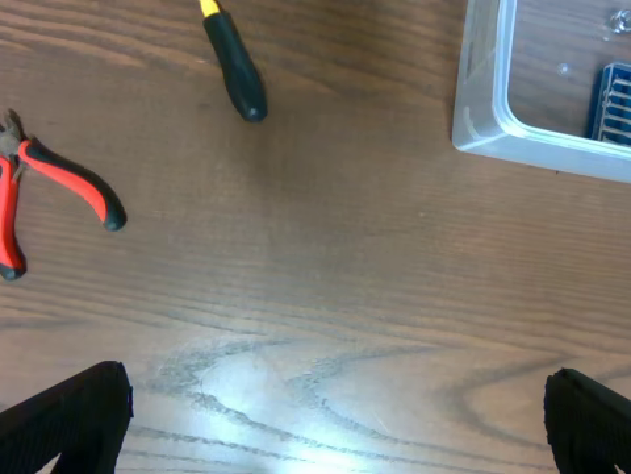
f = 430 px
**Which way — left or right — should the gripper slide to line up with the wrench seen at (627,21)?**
right

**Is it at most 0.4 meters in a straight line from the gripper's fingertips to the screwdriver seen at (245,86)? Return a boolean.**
true

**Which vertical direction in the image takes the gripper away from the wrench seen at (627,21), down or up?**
down

